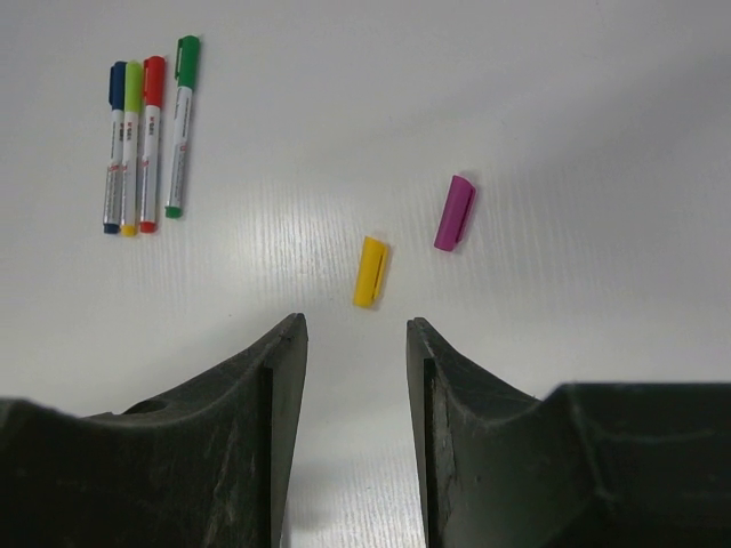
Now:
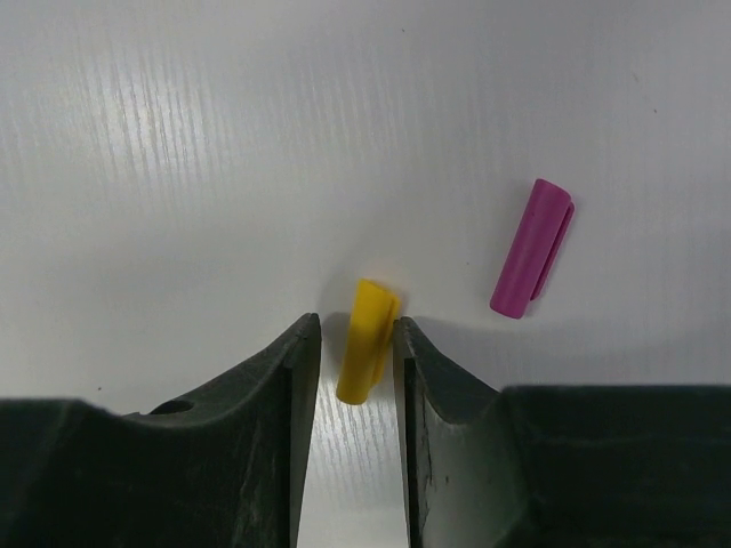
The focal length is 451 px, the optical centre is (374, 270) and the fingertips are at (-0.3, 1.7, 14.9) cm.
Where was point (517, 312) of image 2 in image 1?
[450, 247]
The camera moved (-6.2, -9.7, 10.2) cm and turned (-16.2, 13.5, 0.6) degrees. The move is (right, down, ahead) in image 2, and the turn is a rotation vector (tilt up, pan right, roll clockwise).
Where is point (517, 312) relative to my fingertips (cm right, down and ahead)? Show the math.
In image 1: (450, 247)
Lens distortion: small
Without the rotation = (450, 247) rotated by (16.2, -13.5, -0.6) degrees = (343, 114)
Disparity in y = 114 − 312 = -198 px
Pixels from centre = 114 − 270 = -156 px
Depth = (focal length × move down − pixels from centre × move ahead) / disparity = (451 × (-9.7) − (-156) × 10.2) / (-198) = (-4374.7 − (-1591.2)) / (-198) = -2783.5 / (-198) = 14.1 cm
Right of the camera = (x − centre x) × depth / focal length = (517 − 374) × 14.1 / 451 = 4.5 cm
Down from the camera = (y − centre y) × depth / focal length = (312 − 270) × 14.1 / 451 = 1.3 cm
From the fingertips = (right, down, depth) − fingertips = (4.5, 1.3, 14.1) − (-0.3, 1.7, 14.9) = (4.8, -0.4, -0.8) cm
Would closing now pinch that exact spot? maybe
